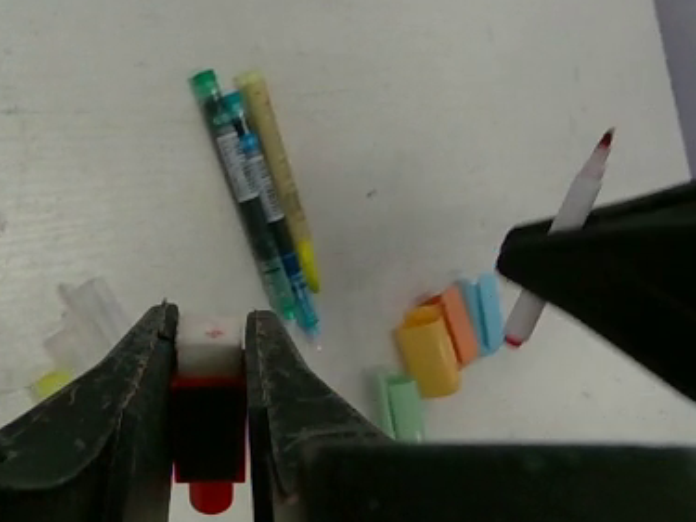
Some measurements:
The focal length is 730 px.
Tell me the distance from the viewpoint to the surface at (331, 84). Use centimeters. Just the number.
37.3
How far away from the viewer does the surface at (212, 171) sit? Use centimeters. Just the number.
31.4
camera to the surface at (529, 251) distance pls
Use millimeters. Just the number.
265
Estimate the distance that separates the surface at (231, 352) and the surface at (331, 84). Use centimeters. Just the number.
27.2
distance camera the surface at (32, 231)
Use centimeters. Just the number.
25.3
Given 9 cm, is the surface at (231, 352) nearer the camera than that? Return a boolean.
False
